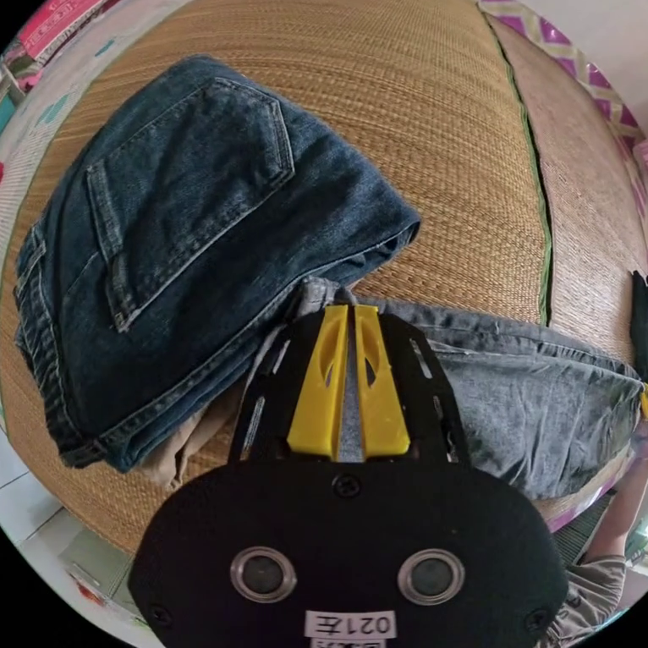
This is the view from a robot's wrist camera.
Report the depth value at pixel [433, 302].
39.5 cm
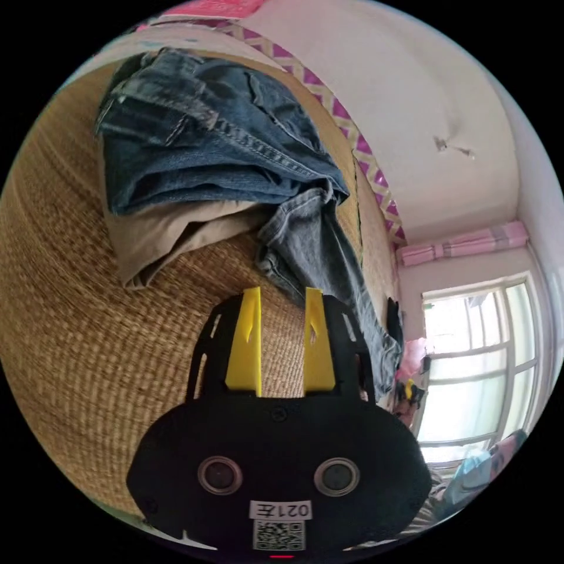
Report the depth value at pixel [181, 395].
14.9 cm
